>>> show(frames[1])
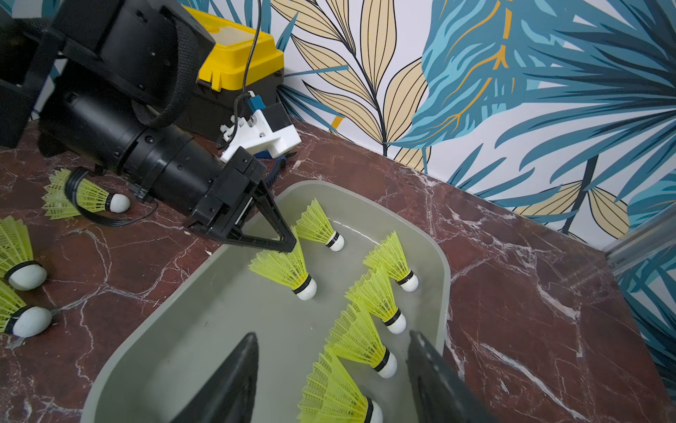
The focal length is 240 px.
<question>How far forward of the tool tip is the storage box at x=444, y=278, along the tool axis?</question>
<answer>17.3 centimeters ahead.</answer>
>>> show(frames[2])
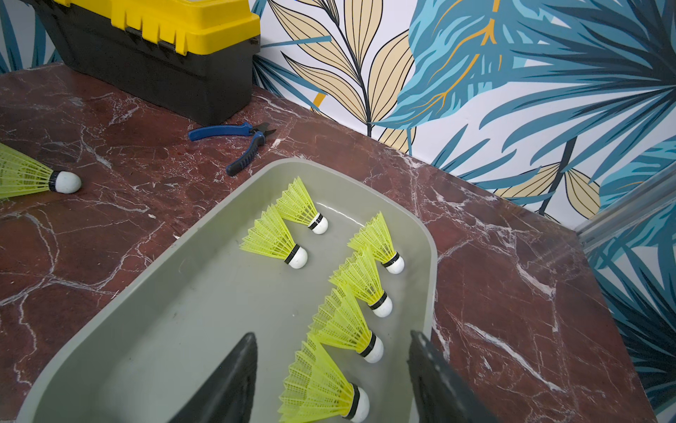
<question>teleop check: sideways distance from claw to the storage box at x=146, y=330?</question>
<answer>Probably 17.8 centimeters to the left.</answer>
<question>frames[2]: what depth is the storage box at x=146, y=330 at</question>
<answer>Approximately 22.6 centimeters.</answer>
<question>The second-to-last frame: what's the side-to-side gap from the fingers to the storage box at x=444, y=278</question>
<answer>Roughly 14.1 centimeters to the right for the storage box at x=444, y=278.</answer>
